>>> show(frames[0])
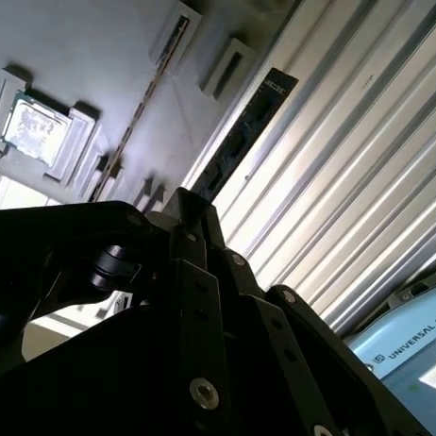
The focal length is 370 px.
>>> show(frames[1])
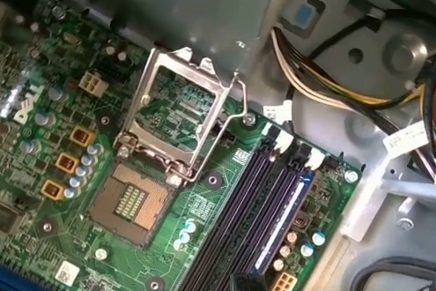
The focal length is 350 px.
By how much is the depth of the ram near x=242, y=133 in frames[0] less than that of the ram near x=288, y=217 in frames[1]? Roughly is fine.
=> 2 inches
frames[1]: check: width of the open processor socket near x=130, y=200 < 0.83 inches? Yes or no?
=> No
